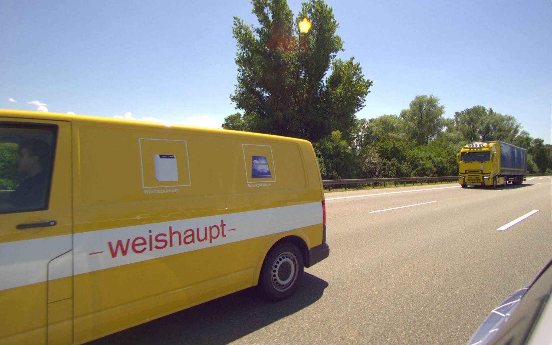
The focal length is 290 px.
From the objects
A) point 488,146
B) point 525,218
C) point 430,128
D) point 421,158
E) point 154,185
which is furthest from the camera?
point 430,128

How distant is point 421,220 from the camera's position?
8298 millimetres

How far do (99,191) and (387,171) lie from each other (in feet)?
105

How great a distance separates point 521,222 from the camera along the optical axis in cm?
806

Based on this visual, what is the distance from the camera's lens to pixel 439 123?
188 feet

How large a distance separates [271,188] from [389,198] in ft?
42.8

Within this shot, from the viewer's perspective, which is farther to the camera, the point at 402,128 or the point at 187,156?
the point at 402,128

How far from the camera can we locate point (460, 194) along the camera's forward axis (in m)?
16.8

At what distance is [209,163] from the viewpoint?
278cm

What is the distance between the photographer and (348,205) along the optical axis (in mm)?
11912

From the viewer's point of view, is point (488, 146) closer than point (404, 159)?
Yes

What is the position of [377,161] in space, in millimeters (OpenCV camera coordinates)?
(10552, -787, 28710)

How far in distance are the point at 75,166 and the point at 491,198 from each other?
18247 millimetres

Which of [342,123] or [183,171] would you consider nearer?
[183,171]

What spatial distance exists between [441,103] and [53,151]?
223ft

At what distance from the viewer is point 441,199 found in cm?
1362

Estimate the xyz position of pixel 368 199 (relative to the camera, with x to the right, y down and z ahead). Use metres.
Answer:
(4.74, 1.44, 14.02)

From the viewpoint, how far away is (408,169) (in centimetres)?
3247

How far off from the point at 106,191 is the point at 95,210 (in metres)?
0.28

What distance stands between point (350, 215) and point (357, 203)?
335 centimetres

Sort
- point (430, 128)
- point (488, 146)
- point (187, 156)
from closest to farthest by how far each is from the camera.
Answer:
point (187, 156), point (488, 146), point (430, 128)

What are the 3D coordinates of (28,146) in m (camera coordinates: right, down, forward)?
(-2.63, -0.23, 3.07)

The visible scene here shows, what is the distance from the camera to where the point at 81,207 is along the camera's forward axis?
2.00m
